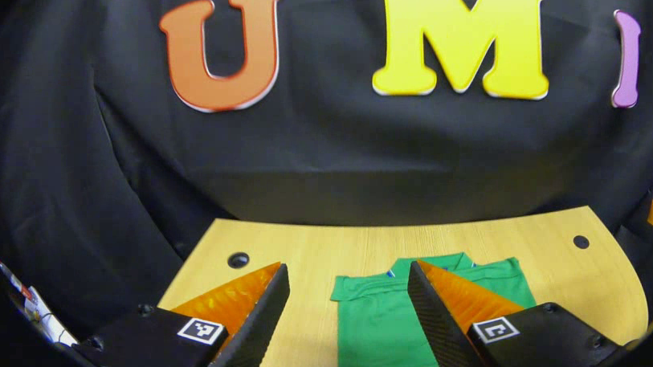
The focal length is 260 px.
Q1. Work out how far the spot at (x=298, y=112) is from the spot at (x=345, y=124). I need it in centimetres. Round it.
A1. ~9 centimeters.

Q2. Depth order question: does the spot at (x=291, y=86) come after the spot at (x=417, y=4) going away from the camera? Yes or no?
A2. Yes.

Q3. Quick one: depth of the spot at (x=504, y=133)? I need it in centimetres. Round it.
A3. ~39 centimeters.

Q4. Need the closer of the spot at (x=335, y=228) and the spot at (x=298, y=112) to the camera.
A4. The spot at (x=298, y=112).

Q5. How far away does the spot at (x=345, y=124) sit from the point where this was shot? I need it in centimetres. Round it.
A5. ~44 centimeters.

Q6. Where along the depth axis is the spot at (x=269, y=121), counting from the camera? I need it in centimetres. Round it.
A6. ~47 centimeters.

